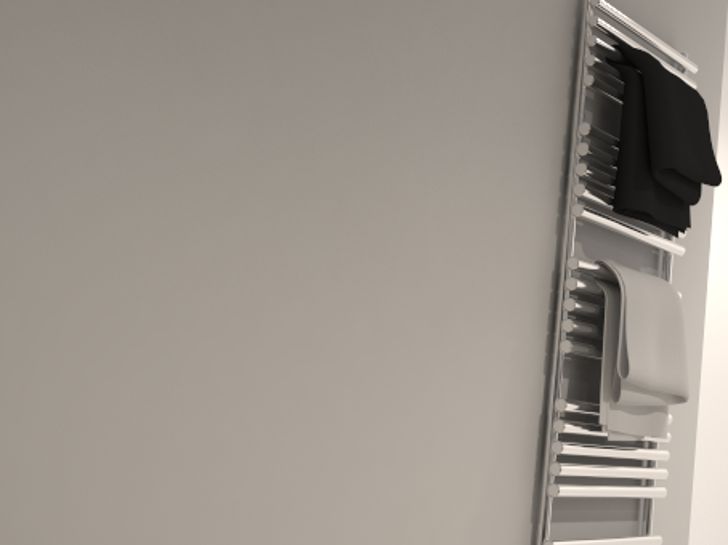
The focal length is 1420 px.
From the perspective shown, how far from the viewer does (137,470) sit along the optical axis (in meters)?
1.55

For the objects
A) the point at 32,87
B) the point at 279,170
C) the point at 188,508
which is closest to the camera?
the point at 32,87

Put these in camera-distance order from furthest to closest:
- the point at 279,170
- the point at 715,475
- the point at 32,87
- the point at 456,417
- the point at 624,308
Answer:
the point at 715,475
the point at 624,308
the point at 456,417
the point at 279,170
the point at 32,87

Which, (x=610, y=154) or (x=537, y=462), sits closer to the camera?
(x=537, y=462)

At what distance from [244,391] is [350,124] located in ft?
1.31

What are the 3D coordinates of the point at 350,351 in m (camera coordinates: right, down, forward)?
(-0.02, 0.10, 1.89)

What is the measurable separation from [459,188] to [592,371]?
22.6 inches

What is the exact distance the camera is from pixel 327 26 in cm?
182

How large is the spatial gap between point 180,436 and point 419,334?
1.72 ft

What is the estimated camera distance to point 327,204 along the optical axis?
72.3 inches

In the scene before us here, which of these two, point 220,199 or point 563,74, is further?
point 563,74

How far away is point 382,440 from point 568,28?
85 cm

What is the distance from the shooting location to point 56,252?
1439mm

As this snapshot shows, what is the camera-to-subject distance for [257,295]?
1.72m

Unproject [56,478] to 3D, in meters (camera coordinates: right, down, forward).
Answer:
(-0.31, 0.21, 1.45)

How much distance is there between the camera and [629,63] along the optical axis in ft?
8.27

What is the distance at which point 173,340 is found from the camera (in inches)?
62.8

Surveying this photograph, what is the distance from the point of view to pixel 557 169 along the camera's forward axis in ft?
7.85

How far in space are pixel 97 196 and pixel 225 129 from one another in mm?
227

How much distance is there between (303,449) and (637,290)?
89 cm

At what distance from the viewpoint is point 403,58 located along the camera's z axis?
1977mm

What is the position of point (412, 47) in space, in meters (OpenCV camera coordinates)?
(0.07, -0.32, 2.00)
